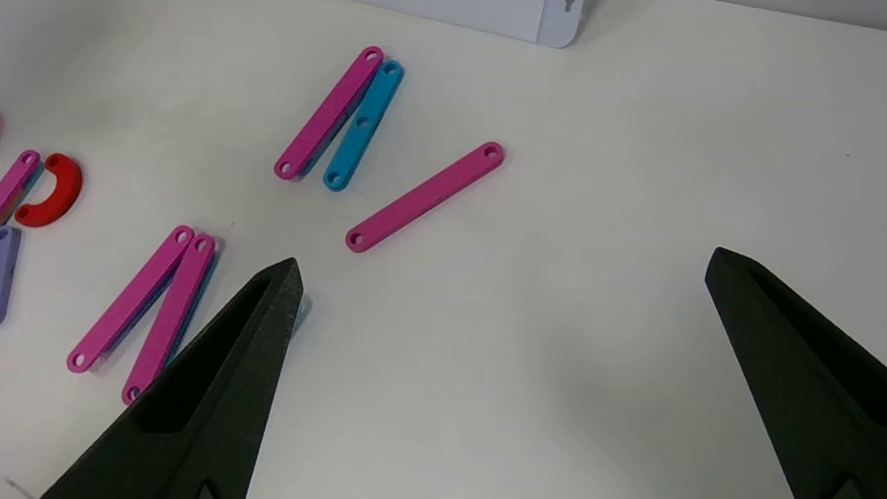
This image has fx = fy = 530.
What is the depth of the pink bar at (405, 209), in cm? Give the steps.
Actual size ≈ 12.8 cm
Edges: (348, 246), (501, 148)
Size in the image = √((501 - 348)² + (246 - 148)²) = 182 px
Depth = focal length × actual size / size in the image = 530 × 12.8 / 182 = 37.3 cm
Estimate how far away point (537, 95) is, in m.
0.391
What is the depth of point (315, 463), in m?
0.330
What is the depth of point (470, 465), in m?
0.312
